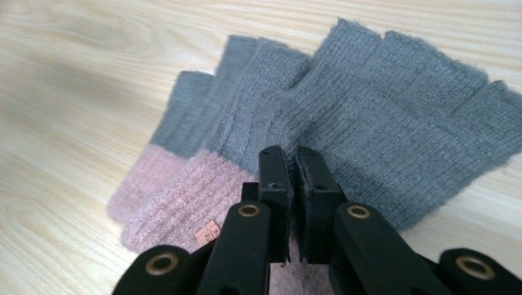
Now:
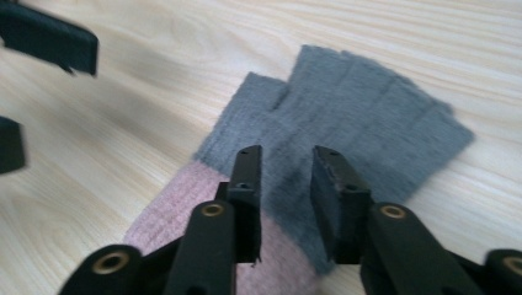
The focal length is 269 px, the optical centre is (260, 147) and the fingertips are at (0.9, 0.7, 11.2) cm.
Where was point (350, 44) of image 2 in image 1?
[268, 34]
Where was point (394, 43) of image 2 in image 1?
[302, 31]
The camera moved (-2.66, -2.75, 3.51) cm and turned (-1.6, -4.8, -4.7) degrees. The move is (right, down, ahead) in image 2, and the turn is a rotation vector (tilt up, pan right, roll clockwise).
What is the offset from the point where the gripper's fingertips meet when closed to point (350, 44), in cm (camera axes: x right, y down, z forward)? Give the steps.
Same point in image 1: (268, 34)
Lens distortion: small
With the camera's turn undone = (268, 34) rotated by (1.6, 4.8, 4.7) degrees = (301, 26)
Disparity in x = 301 − 350 = -49 px
Pixels from centre = 301 − 260 = 41 px
Depth = (focal length × move right − pixels from centre × move ahead) ÷ disparity = (269 × (-2.66) − 41 × 3.51) ÷ (-49) = (-715.54 − 143.91) ÷ (-49) = -859.45 ÷ (-49) = 17.5 cm
Right of the camera = (x − centre x) × depth ÷ focal length = (350 − 260) × 17.5 ÷ 269 = 5.9 cm
Down from the camera = (y − centre y) × depth ÷ focal length = (44 − 147) × 17.5 ÷ 269 = -6.7 cm
Offset = (right, down, depth) − fingertips = (5.9, -6.7, 17.5) − (0.9, 0.7, 11.2) = (5.0, -7.4, 6.3) cm
Between the fingers? no
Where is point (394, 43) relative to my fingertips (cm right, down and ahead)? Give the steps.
Same point in image 1: (302, 31)
Lens distortion: small
With the camera's turn undone = (302, 31) rotated by (1.6, 4.8, 4.7) degrees = (336, 25)
Disparity in x = 336 − 394 = -58 px
Pixels from centre = 336 − 260 = 76 px
Depth = (focal length × move right − pixels from centre × move ahead) ÷ disparity = (269 × (-2.66) − 76 × 3.51) ÷ (-58) = (-715.54 − 266.76) ÷ (-58) = -982.3 ÷ (-58) = 16.9 cm
Right of the camera = (x − centre x) × depth ÷ focal length = (394 − 260) × 16.9 ÷ 269 = 8.4 cm
Down from the camera = (y − centre y) × depth ÷ focal length = (43 − 147) × 16.9 ÷ 269 = -6.5 cm
Offset = (right, down, depth) − fingertips = (8.4, -6.5, 16.9) − (0.9, 0.7, 11.2) = (7.5, -7.2, 5.7) cm
Between the fingers? no
